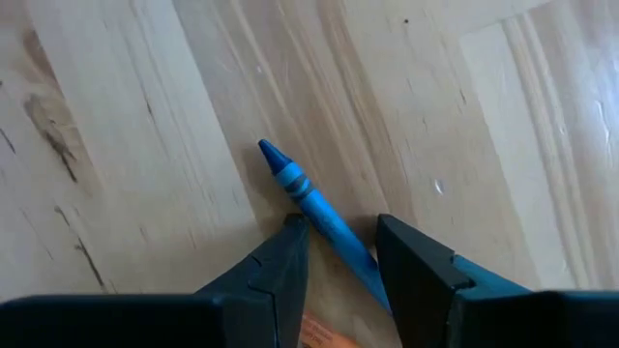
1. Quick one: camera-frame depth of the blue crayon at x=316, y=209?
The camera is separated from the blue crayon at x=316, y=209 by 9.2 cm.
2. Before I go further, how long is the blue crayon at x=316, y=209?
In the real world, the longest dimension of the blue crayon at x=316, y=209 is about 6.0 cm.
